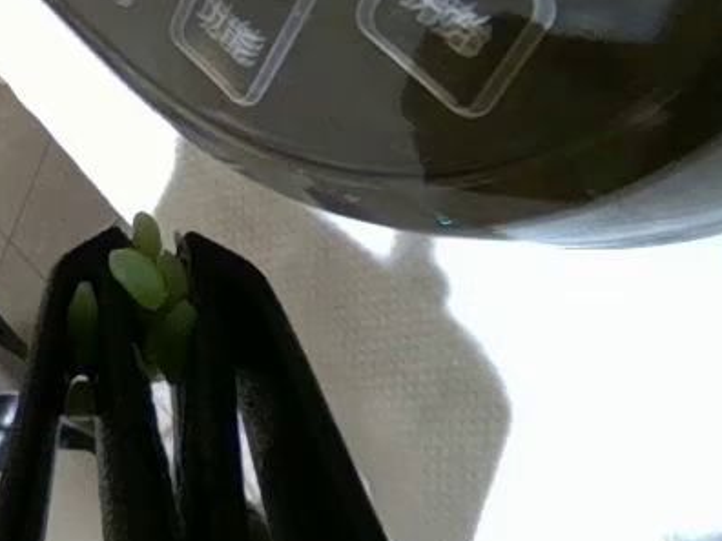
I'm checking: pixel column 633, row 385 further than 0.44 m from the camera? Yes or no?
no
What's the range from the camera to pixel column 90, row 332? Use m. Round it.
0.13 m
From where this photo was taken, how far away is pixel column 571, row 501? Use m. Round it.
0.37 m
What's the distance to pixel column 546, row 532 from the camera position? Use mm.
372 mm
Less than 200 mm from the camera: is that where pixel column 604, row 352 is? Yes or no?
no
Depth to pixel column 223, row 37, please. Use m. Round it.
0.18 m
